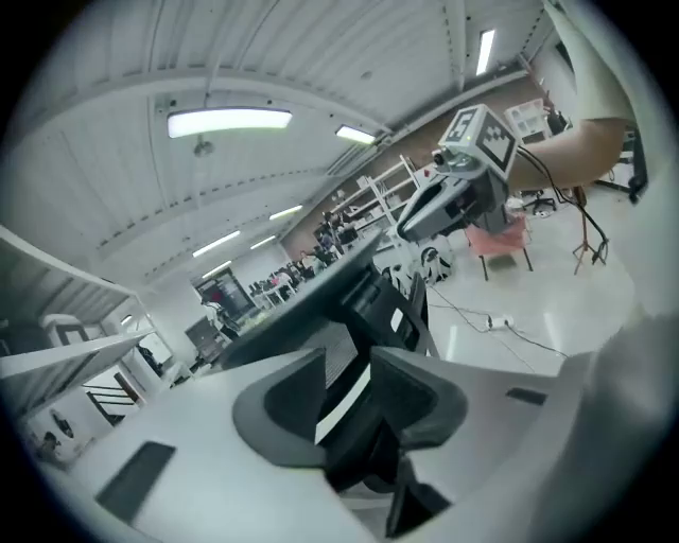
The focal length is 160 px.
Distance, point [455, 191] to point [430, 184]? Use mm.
about 72 mm
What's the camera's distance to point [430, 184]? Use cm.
about 21.2 cm
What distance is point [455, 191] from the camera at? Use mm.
about 153 mm
